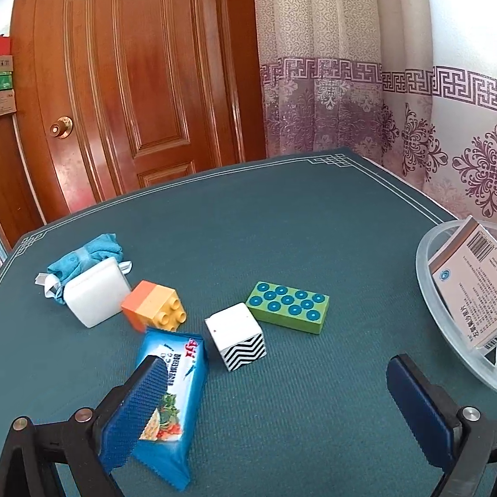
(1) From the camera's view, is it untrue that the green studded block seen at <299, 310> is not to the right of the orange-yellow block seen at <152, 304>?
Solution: yes
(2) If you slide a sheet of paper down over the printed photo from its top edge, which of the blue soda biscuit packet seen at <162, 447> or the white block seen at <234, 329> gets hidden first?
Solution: the white block
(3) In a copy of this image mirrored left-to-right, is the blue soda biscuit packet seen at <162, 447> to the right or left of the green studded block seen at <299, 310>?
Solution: right
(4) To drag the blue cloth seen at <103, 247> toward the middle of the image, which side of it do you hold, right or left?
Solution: right
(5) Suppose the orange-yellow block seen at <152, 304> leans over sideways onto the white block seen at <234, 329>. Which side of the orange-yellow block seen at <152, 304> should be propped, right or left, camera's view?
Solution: right
